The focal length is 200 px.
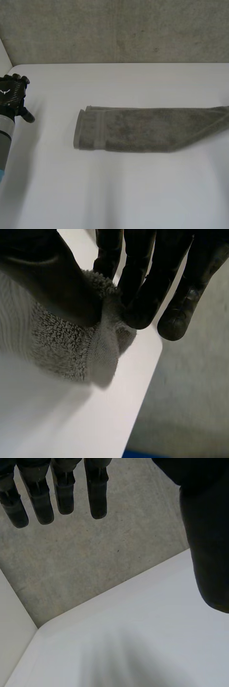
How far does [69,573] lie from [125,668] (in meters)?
0.41

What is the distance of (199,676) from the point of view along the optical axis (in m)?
0.21

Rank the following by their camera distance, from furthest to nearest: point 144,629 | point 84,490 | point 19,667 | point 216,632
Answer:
point 84,490 → point 19,667 → point 144,629 → point 216,632

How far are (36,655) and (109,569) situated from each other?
1.078 feet

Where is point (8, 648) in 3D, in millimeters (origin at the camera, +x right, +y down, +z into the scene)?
(-250, 180, 438)

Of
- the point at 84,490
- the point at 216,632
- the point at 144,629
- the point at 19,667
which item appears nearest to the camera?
the point at 216,632

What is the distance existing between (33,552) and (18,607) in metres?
0.18

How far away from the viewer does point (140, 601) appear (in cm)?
44.6

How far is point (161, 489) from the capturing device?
2.037ft

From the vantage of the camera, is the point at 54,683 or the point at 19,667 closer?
the point at 54,683

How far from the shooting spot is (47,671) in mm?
357

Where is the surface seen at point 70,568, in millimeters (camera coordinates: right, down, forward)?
(-144, -13, 626)

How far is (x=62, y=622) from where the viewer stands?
566mm

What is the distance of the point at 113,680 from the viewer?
0.26m

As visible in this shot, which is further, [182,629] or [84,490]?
[84,490]

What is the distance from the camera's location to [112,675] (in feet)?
0.89

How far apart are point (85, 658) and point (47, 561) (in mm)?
372

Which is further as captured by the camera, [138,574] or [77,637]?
[138,574]

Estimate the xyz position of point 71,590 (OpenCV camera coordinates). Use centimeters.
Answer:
(-14.4, 5.9, 63.8)

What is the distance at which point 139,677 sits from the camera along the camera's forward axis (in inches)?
9.70

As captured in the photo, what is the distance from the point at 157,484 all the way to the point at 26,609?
58.2cm

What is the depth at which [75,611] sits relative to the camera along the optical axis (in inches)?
23.81

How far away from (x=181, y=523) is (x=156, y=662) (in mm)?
503
